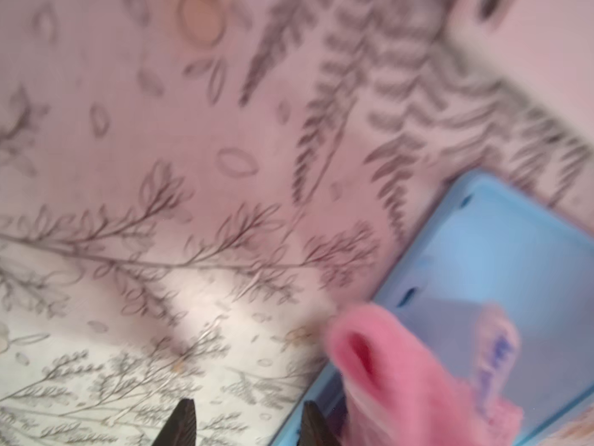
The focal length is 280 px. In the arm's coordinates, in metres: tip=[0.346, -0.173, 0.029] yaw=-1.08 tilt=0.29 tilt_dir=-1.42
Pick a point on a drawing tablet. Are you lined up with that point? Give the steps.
Drawing tablet: pixel (551, 263)
Where the gripper would land: (244, 363)
Error right in the picture ≈ 0.128 m
Error up in the picture ≈ 0.026 m
Picture right, in the arm's axes = (cos(yaw), sin(yaw)) = (cos(-1.08), sin(-1.08)) = (0.471, -0.882)
Picture up, in the arm's axes = (-sin(yaw), cos(yaw)) = (0.882, 0.471)
Move = error right × picture right + error up × picture up = 0.128 × (0.471, -0.882) + 0.026 × (0.882, 0.471) = (0.083, -0.101) m
Target = tip + move = (0.346, -0.173) + (0.083, -0.101) = (0.429, -0.274) m
Distance to move = √(0.083² + (-0.101)²) = 0.131 m
Lined up (within 0.02 m)? 0.131 ≥ 0.02, so no
